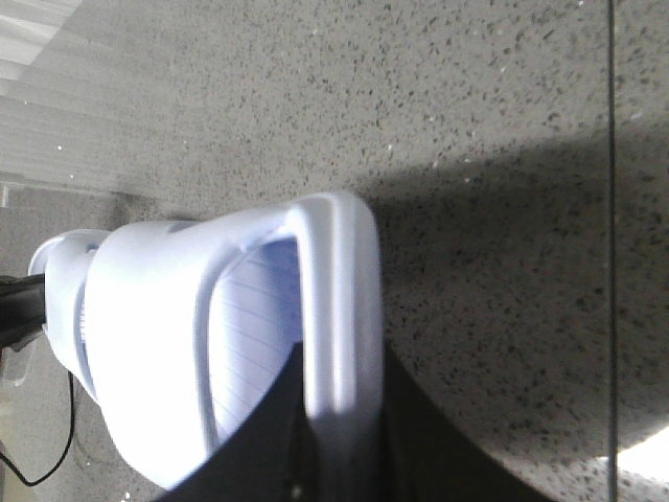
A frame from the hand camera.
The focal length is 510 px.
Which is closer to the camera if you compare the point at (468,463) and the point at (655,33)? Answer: The point at (468,463)
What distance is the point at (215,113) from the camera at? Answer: 370 millimeters
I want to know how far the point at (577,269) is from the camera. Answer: 173 millimeters
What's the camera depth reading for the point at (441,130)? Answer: 219 millimeters
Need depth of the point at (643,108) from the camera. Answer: 162 millimeters
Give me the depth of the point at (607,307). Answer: 165 millimeters
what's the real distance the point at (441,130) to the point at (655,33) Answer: 81 millimeters
